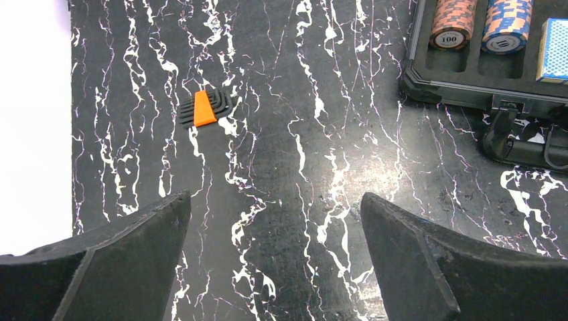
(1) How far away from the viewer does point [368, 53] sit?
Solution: Approximately 38.3 cm.
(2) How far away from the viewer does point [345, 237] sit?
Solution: Approximately 34.2 cm.
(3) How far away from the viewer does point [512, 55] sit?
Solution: Approximately 31.0 cm.
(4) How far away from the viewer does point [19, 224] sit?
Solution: Approximately 37.3 cm.
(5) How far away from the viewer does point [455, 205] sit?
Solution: Approximately 32.5 cm.
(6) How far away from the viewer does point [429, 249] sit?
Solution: Approximately 8.3 cm.
